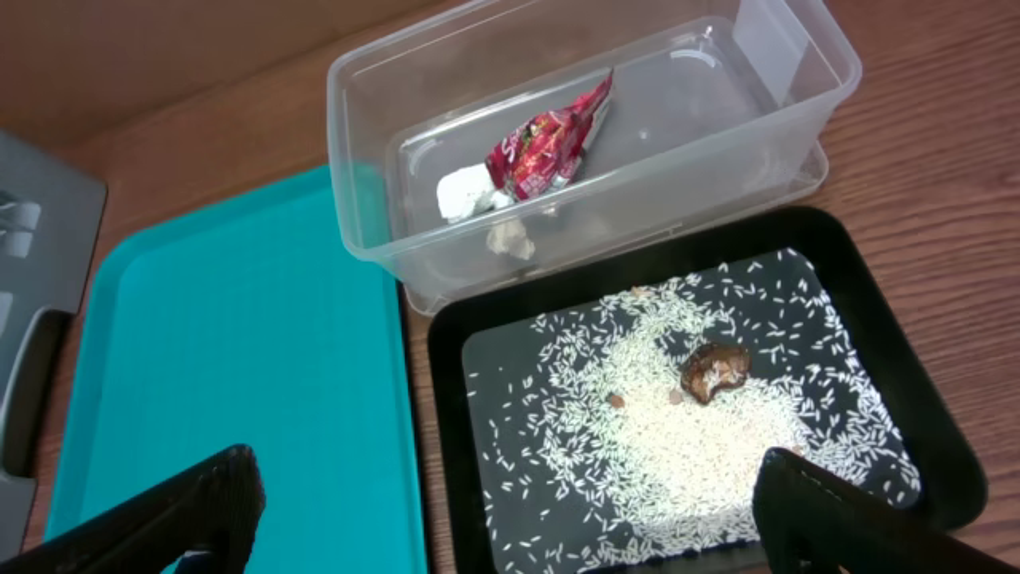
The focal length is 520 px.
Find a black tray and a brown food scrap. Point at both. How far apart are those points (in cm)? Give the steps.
Black tray: pixel (799, 228), depth ~ 33.4 cm
Brown food scrap: pixel (717, 367), depth ~ 31.5 cm
Offset in the image plane ~ 10.6 cm
Depth offset = 33.4 - 31.5 = 1.9 cm
Distance = sqrt(offset in the image plane**2 + depth offset**2) = sqrt(10.6**2 + 1.9**2) = 10.8 cm
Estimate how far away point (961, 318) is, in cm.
31.1
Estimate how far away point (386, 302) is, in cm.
41.2
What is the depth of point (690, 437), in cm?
31.6
